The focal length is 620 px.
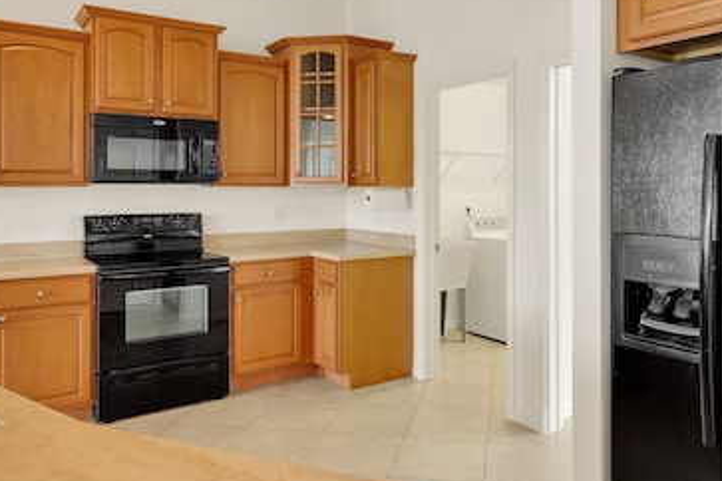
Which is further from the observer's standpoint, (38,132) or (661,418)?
(38,132)

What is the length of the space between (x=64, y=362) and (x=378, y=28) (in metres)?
2.97

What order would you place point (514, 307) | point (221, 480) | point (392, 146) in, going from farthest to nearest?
point (392, 146), point (514, 307), point (221, 480)

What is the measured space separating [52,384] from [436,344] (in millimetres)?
2276

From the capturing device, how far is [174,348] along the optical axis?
3.77 metres

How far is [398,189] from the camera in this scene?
14.2ft

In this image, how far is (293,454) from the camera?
3.18 meters

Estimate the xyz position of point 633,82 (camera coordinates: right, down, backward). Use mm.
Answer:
(856, -495, -1835)

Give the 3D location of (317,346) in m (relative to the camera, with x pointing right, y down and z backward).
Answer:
(-0.27, 0.70, -4.25)

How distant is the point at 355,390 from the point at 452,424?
31.4 inches

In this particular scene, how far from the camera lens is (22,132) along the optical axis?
11.7ft

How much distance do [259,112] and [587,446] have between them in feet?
10.00

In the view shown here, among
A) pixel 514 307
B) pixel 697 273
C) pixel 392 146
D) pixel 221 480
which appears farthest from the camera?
pixel 392 146

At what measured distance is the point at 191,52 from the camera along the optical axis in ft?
12.7

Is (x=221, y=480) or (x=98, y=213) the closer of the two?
(x=221, y=480)

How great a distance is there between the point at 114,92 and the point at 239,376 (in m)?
1.88

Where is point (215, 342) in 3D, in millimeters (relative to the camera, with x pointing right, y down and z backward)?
(-859, 605, -3901)

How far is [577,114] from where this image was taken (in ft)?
6.66

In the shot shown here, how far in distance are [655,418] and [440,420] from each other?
71.1 inches

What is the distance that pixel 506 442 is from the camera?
10.6 ft

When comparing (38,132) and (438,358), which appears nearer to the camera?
(38,132)

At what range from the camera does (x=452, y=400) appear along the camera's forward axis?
386 cm

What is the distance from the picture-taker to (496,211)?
5.78 metres
